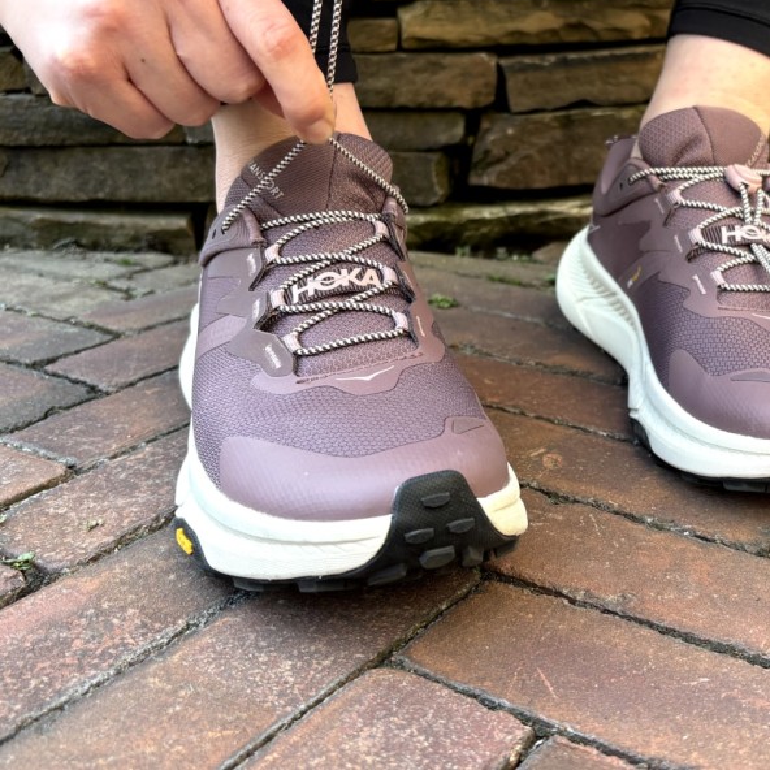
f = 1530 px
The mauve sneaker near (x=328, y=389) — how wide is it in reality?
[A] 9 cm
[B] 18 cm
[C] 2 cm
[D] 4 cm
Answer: [A]
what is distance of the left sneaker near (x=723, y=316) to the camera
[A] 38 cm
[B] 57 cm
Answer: [B]
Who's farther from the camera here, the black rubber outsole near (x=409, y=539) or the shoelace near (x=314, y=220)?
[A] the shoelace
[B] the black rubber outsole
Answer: [A]
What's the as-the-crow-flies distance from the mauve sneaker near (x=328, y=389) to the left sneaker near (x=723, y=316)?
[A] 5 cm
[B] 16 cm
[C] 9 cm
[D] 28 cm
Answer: [B]
